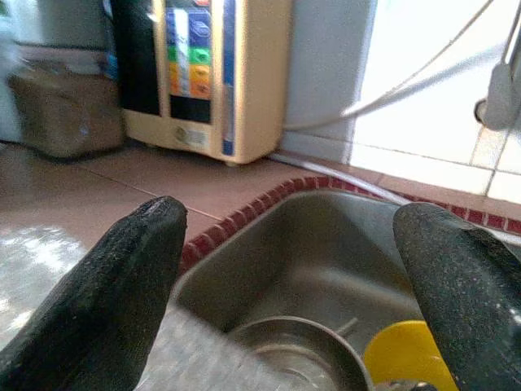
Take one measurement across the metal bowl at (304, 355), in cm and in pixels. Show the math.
Actual size ~ 5.9 cm
Edges: (294, 376), (319, 324)
Apparent size = sqrt((319 - 294)**2 + (376 - 324)**2) = 58 px
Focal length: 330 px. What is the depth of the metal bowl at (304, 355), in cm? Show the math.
Distance = focal length * actual size / apparent size = 330 * 5.9 / 58 = 33.6 cm
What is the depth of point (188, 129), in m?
0.43
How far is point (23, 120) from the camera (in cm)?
43.4
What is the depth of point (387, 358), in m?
0.33
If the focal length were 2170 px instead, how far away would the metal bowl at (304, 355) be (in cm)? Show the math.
Distance = focal length * actual size / apparent size = 2170 * 5.9 / 58 = 220.7 cm
